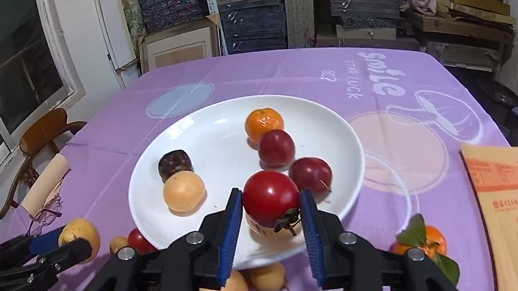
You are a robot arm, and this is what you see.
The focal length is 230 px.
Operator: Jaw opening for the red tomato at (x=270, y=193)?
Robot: Approximately 3 cm.
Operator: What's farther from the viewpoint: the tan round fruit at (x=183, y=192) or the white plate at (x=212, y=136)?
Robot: The white plate.
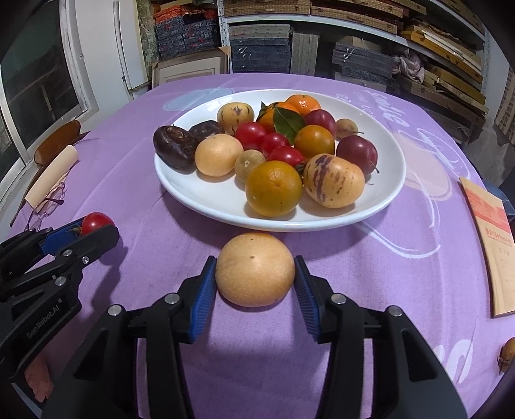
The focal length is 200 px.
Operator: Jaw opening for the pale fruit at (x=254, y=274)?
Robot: Approximately 4 cm.
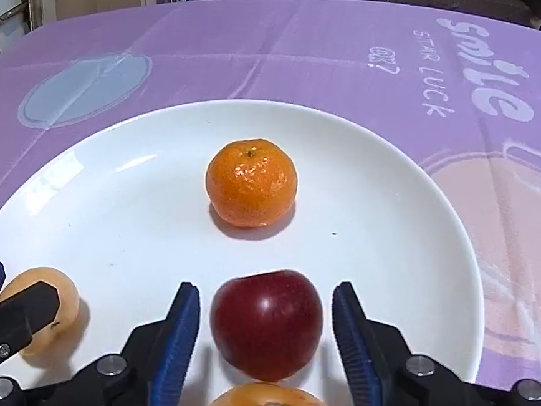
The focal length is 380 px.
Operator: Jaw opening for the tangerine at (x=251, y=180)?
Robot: Approximately 5 cm.
